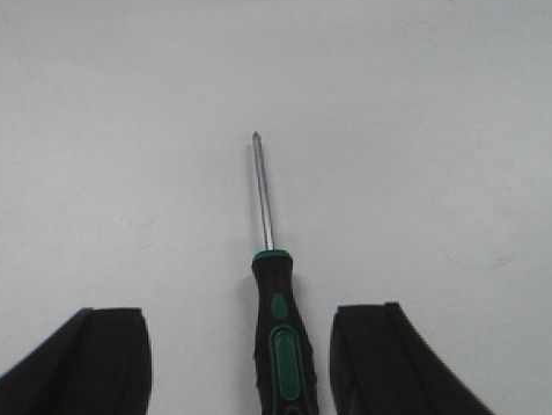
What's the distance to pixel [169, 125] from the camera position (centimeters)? In this image, the depth of pixel [169, 125] is roughly 41.6 cm.
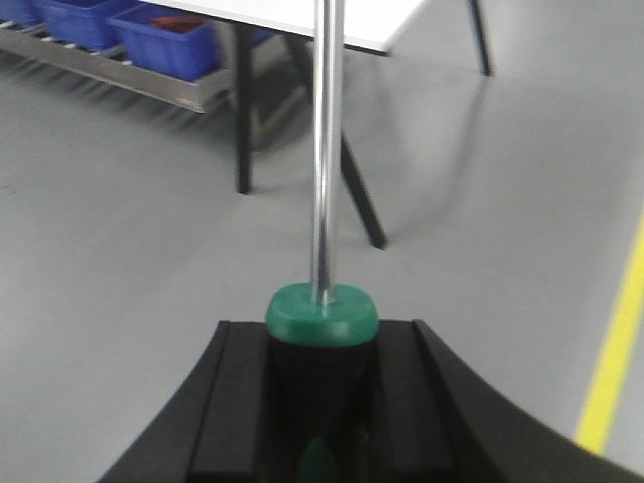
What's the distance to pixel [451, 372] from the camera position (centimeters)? In this image, the depth of pixel [451, 372] is roughly 9.0 cm.
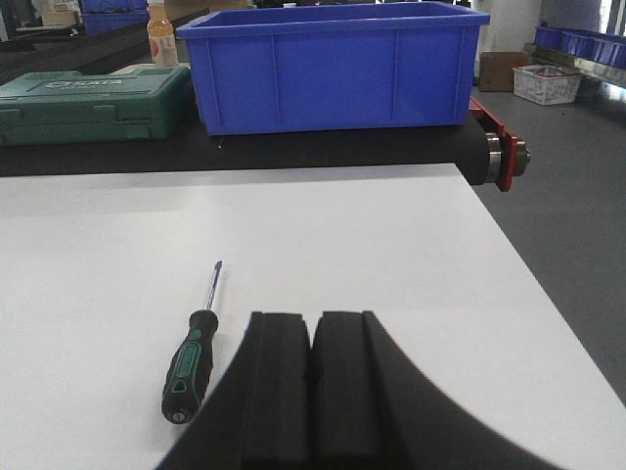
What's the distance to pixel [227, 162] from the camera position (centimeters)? In this image, the depth of pixel [227, 162] is roughly 80.1 cm.
